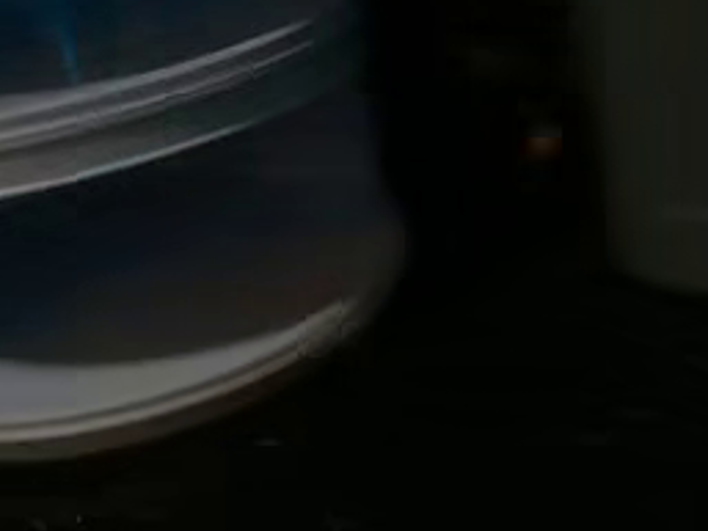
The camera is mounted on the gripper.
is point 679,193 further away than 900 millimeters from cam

no

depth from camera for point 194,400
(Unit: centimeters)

38 centimeters

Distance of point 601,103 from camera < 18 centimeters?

no

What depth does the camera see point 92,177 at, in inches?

14 inches

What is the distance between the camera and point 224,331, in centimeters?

41 centimeters

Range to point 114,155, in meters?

0.35 meters

